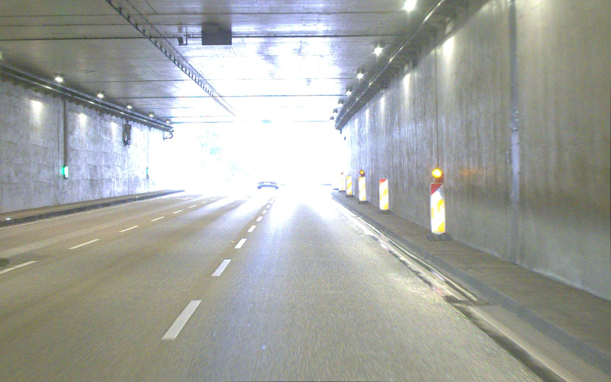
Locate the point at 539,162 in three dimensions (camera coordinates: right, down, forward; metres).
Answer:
(3.28, -0.34, 15.13)

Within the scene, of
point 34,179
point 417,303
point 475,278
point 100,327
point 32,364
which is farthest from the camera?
point 34,179

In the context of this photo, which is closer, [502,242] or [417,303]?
[417,303]

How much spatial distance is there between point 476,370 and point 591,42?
5.21 metres

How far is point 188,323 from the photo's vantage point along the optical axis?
10945mm

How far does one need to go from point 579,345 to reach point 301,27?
760 inches

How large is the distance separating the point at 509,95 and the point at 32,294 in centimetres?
811

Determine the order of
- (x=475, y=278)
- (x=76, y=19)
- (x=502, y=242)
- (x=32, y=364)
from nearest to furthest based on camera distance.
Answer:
1. (x=32, y=364)
2. (x=475, y=278)
3. (x=502, y=242)
4. (x=76, y=19)

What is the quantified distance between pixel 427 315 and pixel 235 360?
3587 millimetres

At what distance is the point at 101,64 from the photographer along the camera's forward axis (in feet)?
121

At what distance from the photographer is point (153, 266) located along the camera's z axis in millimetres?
17254

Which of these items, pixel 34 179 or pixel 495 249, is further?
pixel 34 179

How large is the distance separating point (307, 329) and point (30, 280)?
5.45 m

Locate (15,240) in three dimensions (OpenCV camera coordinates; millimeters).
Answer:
(-5993, 1107, 22657)

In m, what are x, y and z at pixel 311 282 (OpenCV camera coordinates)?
(0.11, 1.30, 15.00)

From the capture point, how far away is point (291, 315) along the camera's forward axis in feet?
38.3

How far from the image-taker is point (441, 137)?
25839 mm

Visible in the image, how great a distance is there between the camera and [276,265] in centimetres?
1758

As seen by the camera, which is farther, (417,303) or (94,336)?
(417,303)

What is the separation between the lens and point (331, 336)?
1015 cm

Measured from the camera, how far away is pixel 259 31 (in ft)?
92.7

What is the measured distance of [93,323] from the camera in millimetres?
10845

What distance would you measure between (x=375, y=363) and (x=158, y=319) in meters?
3.18
